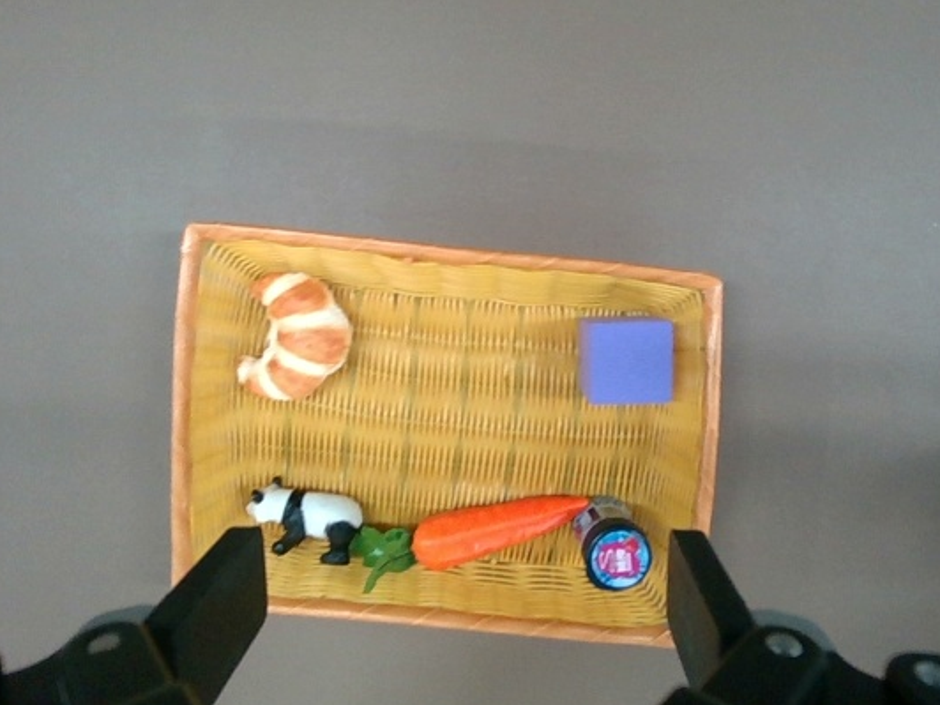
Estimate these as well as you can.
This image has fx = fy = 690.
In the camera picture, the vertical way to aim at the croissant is up.
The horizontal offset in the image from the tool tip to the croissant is 13.8 cm left.
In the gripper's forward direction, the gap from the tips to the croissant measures 34.5 cm.
